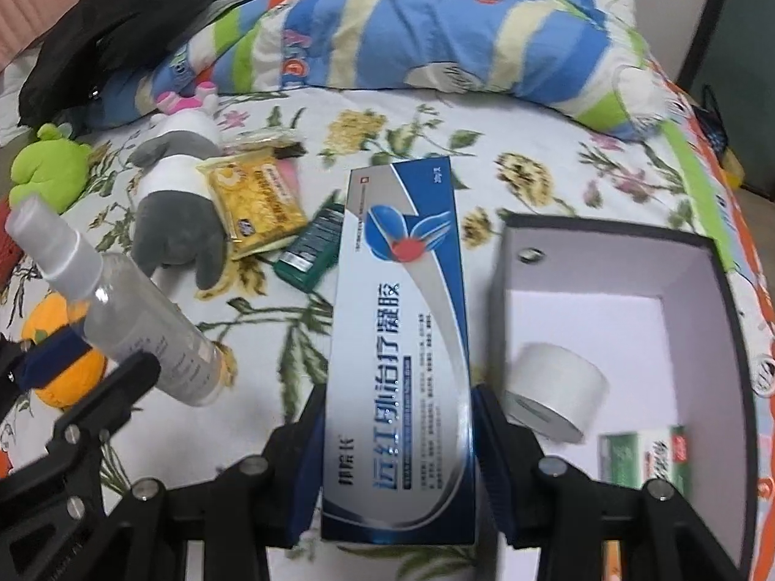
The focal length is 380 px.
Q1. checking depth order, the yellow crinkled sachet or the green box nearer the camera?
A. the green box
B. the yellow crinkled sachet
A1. A

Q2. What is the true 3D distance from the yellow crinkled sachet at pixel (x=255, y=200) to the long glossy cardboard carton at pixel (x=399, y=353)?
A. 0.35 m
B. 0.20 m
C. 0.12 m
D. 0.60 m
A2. A

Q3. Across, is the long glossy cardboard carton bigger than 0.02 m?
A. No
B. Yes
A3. B

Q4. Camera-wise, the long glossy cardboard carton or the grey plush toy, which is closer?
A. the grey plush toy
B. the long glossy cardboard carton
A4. B

